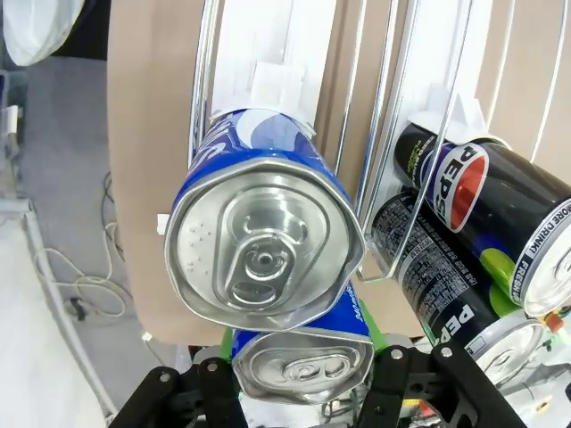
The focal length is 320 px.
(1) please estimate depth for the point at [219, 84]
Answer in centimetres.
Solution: 17.8
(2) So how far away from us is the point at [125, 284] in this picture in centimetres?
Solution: 134.1
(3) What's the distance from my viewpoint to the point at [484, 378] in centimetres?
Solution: 8.3
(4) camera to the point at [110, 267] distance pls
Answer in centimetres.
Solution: 129.6
